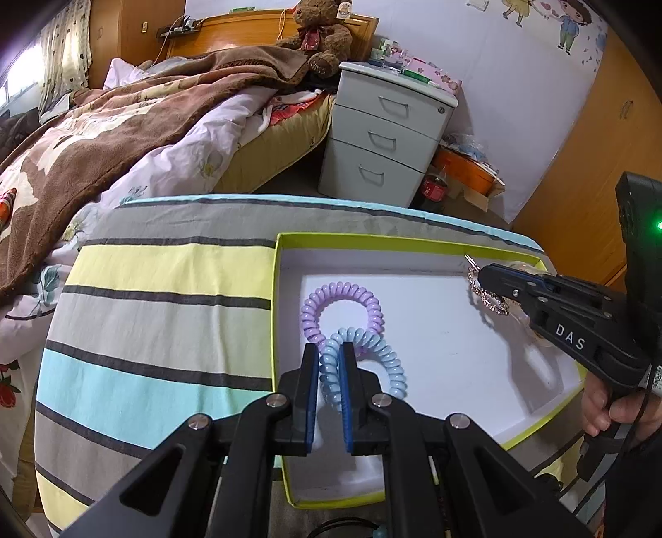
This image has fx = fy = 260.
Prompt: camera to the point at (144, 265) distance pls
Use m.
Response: About 0.157 m

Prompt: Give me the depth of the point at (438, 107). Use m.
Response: About 0.599 m

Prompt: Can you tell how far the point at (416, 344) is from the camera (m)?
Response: About 0.160 m

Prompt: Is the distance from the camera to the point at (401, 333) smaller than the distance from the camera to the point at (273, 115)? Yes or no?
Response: Yes

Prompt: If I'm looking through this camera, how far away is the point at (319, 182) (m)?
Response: About 1.003 m

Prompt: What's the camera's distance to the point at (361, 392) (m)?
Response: About 0.081 m

